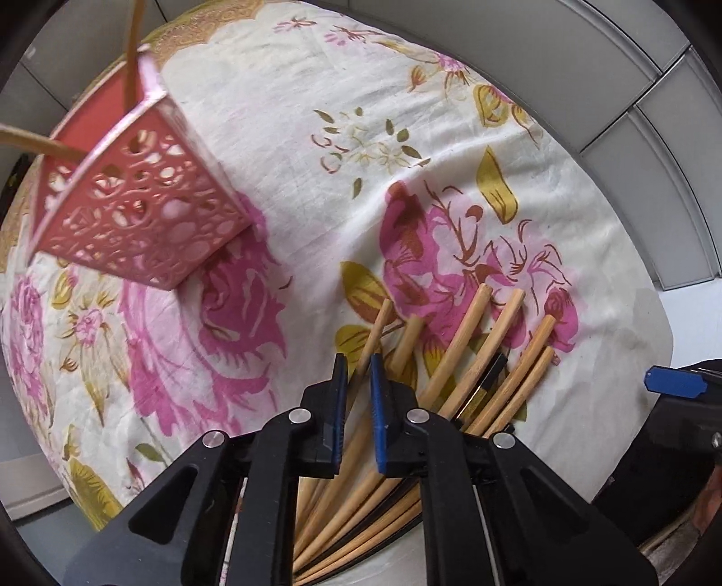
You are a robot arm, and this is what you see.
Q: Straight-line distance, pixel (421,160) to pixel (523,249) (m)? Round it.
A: 0.08m
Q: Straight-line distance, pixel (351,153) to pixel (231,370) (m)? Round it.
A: 0.14m
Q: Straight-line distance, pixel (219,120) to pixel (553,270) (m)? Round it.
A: 0.25m
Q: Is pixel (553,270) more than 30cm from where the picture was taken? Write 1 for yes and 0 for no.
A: 0
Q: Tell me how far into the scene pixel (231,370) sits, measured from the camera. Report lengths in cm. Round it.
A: 13cm
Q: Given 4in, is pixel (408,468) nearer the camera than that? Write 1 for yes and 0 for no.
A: 1
